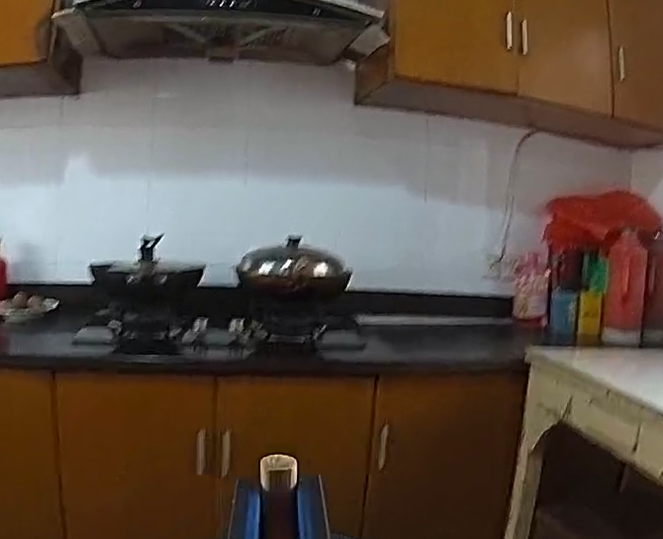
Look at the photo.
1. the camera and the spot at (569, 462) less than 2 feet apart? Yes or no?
no
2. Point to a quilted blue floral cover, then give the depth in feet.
I can't answer that: there isn't a quilted blue floral cover in the photo.
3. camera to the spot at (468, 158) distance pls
approximately 6.6 feet
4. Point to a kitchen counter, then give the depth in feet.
(27, 342), 4.3 feet
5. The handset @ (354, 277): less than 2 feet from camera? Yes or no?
I don't see any handset in this image.
